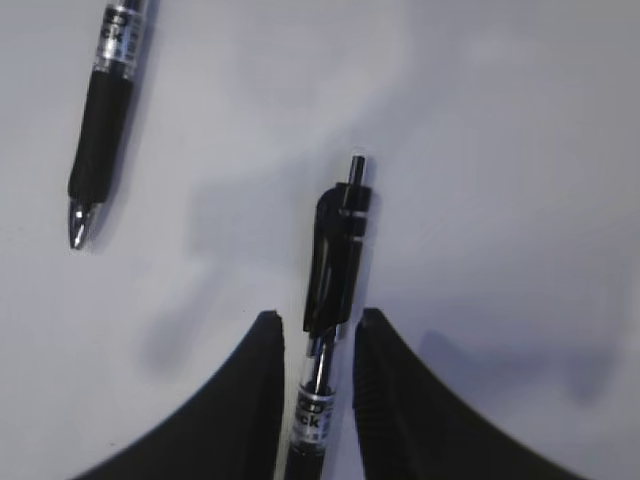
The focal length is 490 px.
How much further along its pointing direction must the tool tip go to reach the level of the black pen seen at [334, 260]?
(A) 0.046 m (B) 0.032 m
(B) 0.032 m
